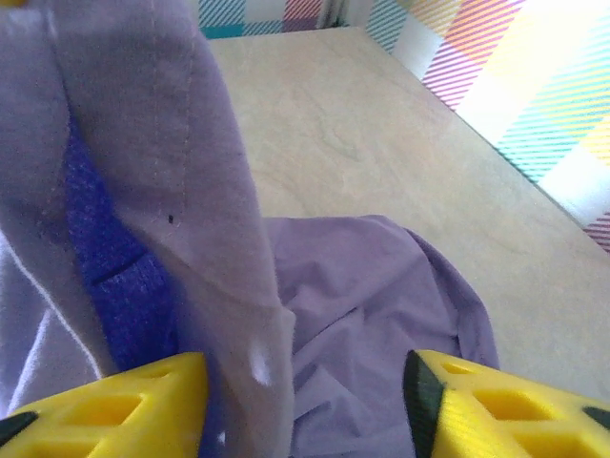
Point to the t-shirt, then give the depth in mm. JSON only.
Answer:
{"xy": [191, 191], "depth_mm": 74}

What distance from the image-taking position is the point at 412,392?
0.086 m

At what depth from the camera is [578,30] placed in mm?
455

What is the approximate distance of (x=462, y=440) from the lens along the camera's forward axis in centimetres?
6.1

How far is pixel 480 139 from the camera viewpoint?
592 mm

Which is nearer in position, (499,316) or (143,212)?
(143,212)

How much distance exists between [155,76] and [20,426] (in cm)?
6.3

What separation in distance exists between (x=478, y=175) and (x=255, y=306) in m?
0.541

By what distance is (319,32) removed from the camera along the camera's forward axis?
69.7 cm

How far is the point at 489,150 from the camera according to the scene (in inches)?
22.84

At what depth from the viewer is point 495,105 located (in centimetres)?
56.9

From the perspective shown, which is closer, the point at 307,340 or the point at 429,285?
the point at 307,340

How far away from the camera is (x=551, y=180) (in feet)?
1.757

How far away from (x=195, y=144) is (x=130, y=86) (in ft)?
0.048

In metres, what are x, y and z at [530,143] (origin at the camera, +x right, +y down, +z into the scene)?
(0.336, -0.127, 0.543)

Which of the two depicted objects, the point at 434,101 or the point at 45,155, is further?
the point at 434,101

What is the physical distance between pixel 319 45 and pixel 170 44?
2.219ft

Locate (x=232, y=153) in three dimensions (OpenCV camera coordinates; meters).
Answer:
(-0.013, -0.015, 0.071)
